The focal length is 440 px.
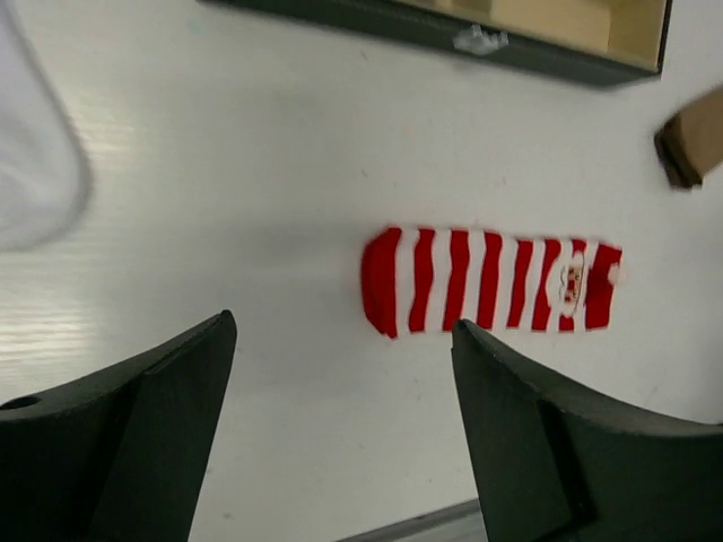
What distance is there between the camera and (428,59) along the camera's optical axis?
1.008 feet

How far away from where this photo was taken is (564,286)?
1.290ft

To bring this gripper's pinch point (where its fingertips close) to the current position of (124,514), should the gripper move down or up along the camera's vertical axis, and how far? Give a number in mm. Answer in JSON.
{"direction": "down", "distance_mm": 28}

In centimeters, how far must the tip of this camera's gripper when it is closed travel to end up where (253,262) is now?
14.7

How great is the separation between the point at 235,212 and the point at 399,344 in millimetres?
155

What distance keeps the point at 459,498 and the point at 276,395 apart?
8.14 inches

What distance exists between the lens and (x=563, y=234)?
39.0 centimetres

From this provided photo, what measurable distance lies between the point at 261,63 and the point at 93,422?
242 mm

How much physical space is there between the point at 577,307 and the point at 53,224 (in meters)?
0.403

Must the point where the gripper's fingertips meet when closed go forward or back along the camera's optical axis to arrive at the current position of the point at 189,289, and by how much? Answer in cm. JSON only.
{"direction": "forward", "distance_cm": 11.8}

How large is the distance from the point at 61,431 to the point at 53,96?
8.81 inches

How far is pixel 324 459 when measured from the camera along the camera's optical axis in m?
0.327

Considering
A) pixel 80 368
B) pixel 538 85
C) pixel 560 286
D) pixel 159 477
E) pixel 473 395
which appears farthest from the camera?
pixel 560 286

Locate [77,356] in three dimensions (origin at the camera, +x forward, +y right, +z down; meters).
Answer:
(0.248, -0.160, 0.047)

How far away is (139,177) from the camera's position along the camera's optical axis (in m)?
0.245

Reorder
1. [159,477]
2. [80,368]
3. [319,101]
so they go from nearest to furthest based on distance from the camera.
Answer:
1. [159,477]
2. [80,368]
3. [319,101]

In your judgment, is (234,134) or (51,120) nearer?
(51,120)

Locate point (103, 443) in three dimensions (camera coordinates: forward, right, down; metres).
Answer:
(0.076, -0.044, 0.029)

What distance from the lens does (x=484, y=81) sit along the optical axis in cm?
32.9

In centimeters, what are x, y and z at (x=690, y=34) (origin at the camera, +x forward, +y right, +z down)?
(41.4, 31.3, -22.7)

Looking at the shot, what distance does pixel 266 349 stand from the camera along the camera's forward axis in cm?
29.4

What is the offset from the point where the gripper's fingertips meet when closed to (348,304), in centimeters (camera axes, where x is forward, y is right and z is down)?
(16.4, -0.2, 0.4)

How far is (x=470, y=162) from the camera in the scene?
0.336 m

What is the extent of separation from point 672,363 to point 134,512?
57.4 centimetres

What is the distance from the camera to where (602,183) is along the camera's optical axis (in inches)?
15.74

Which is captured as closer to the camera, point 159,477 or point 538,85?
point 159,477

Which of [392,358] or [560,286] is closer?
[392,358]
